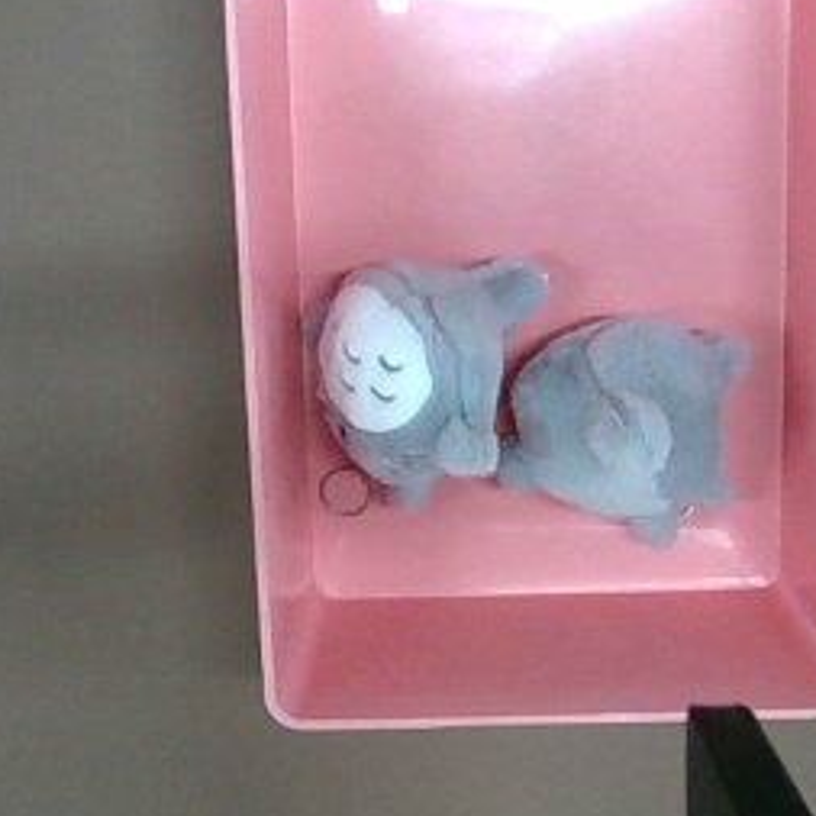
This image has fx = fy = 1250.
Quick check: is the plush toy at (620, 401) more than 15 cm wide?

no

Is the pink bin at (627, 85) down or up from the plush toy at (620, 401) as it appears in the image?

up

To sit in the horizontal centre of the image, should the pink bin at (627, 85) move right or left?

left

